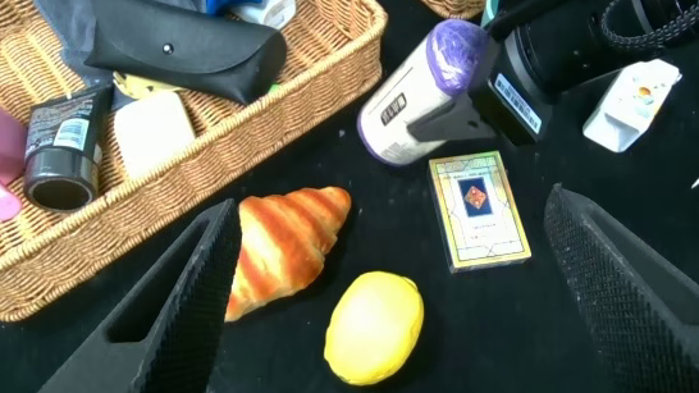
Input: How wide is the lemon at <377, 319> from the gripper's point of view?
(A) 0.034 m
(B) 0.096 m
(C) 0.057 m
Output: (C) 0.057 m
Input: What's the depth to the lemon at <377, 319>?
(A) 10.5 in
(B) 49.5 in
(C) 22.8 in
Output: (A) 10.5 in
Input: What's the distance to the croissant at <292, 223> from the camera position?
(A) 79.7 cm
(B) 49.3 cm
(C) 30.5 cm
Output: (C) 30.5 cm
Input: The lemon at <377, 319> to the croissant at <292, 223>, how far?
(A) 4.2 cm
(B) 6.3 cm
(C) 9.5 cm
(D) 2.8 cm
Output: (C) 9.5 cm
